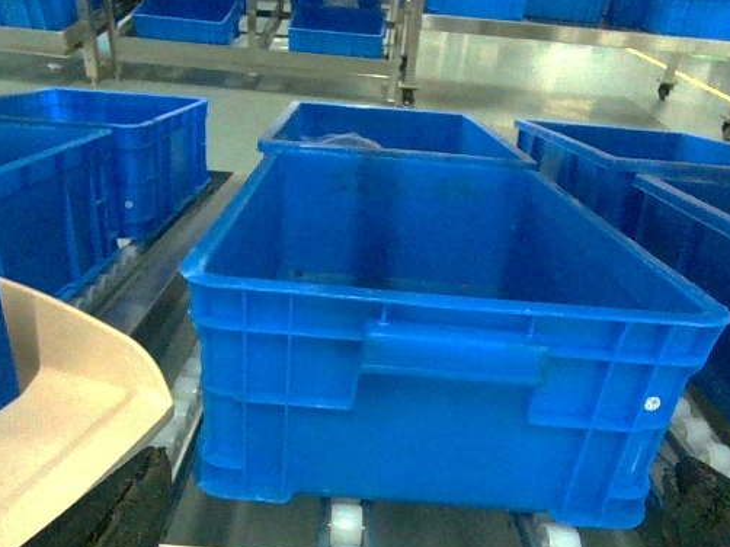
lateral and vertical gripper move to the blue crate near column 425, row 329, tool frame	1.5 inches right, 4.1 inches down
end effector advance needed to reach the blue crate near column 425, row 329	8.1 inches
